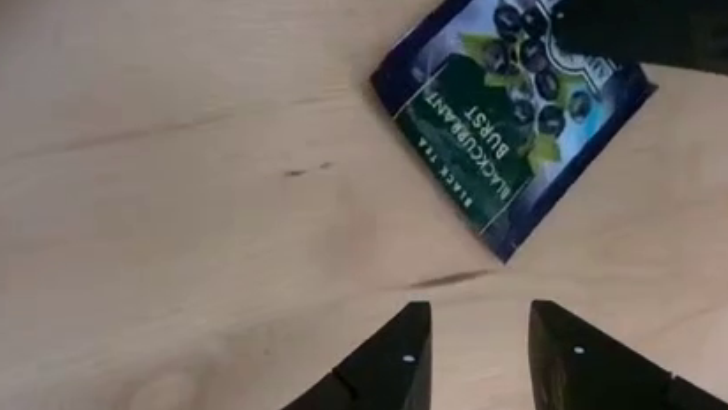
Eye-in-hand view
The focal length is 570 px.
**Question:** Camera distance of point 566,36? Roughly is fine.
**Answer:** approximately 16 cm

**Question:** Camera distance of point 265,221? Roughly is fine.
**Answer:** approximately 14 cm

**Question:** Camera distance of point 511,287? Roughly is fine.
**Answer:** approximately 17 cm

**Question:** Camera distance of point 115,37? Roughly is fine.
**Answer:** approximately 12 cm

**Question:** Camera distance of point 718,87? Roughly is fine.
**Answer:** approximately 19 cm

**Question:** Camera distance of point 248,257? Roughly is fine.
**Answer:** approximately 14 cm

